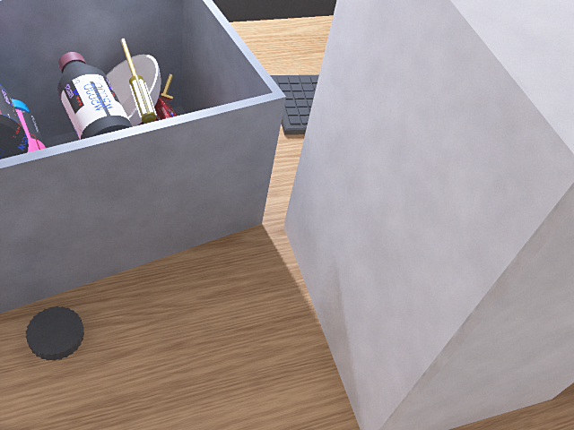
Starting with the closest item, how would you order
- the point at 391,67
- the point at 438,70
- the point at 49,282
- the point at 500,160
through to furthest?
the point at 500,160 < the point at 438,70 < the point at 391,67 < the point at 49,282

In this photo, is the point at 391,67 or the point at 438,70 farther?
the point at 391,67

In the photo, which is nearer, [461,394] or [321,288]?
[461,394]

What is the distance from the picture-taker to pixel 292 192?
29.12 inches

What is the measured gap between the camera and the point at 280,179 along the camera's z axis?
2.793ft

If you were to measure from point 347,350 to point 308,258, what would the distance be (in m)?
0.130

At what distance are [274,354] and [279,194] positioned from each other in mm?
243

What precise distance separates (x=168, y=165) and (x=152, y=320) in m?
0.189

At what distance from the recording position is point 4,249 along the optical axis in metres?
0.588

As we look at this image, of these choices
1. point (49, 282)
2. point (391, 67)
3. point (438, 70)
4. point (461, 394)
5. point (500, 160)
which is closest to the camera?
point (500, 160)

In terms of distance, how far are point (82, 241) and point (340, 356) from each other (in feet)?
1.016

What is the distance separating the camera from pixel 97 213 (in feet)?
2.024

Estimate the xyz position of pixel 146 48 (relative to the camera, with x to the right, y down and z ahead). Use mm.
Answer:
(-190, -225, 802)

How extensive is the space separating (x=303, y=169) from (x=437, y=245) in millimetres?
279

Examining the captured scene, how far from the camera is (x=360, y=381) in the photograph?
62.0cm

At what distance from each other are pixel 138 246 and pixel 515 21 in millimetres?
480

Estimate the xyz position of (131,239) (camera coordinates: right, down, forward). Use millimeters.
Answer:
(-178, 28, 679)

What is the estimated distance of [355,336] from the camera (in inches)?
24.16

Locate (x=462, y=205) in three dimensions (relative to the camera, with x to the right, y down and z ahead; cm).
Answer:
(11.8, -0.6, 40.0)

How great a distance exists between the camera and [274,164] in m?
0.869

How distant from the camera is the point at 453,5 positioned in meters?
0.378

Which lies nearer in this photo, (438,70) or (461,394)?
(438,70)

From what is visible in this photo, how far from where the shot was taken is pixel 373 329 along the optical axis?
568 millimetres
